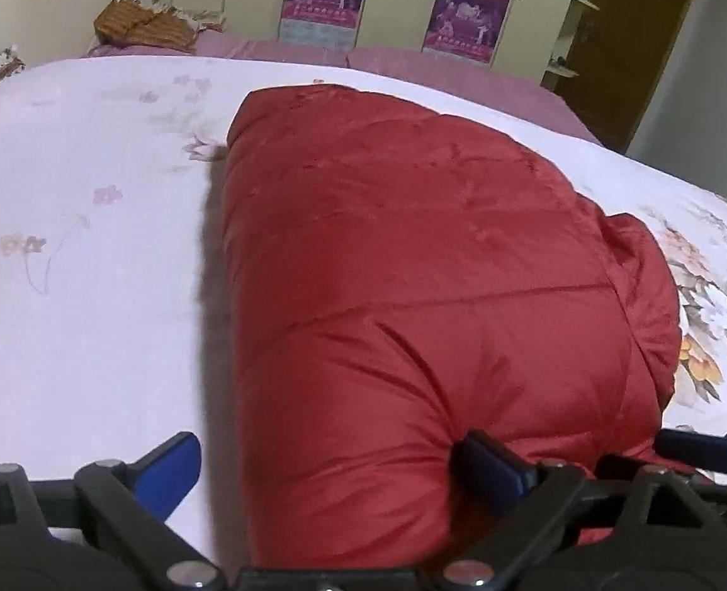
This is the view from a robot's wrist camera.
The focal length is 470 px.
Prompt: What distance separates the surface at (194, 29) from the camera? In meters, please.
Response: The camera is 1.462 meters from the surface at (194, 29).

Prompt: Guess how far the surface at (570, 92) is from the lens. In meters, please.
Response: 2.831 meters.

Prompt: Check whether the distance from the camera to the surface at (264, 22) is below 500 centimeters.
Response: yes

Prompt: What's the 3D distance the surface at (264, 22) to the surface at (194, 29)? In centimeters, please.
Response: I'd say 73.3 centimeters.

